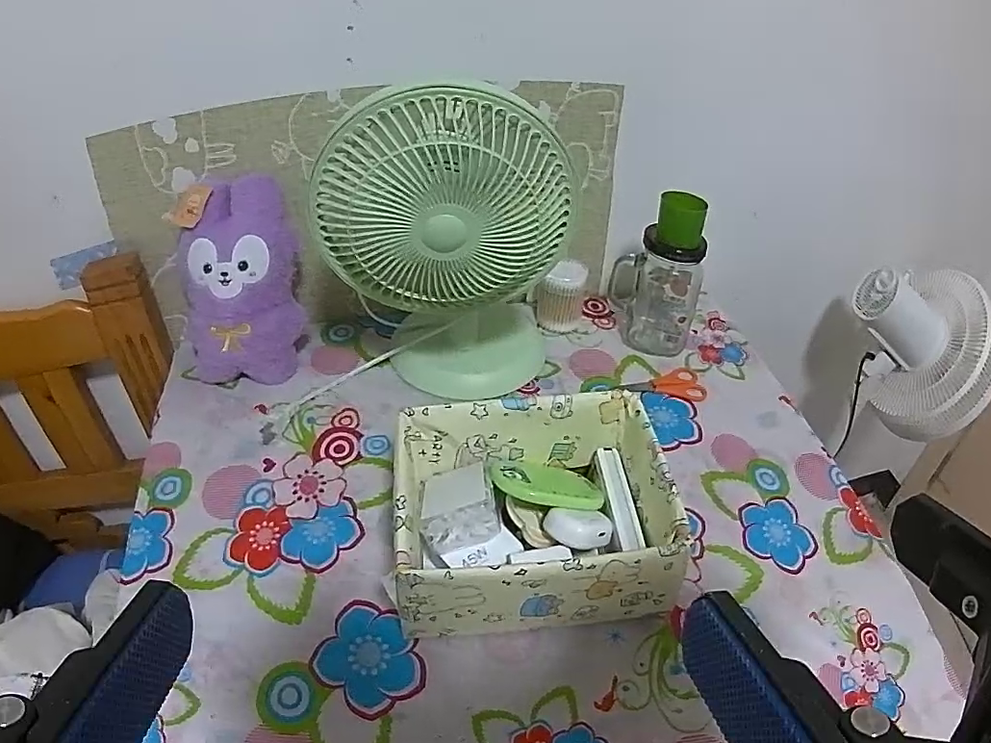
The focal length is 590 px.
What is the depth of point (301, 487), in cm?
53.7
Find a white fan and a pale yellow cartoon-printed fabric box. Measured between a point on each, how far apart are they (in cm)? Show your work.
White fan: at (937, 324), depth: about 64.4 cm
Pale yellow cartoon-printed fabric box: at (542, 428), depth: about 47.8 cm
Gap in the image plane: about 69.1 cm
Depth gap = 64.4 - 47.8 = 16.6 cm
Total distance = sqrt(gap in the image plane^2 + depth gap^2) = sqrt(69.1^2 + 16.6^2) = 71.1 cm
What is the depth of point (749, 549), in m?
0.463
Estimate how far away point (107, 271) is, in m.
0.576
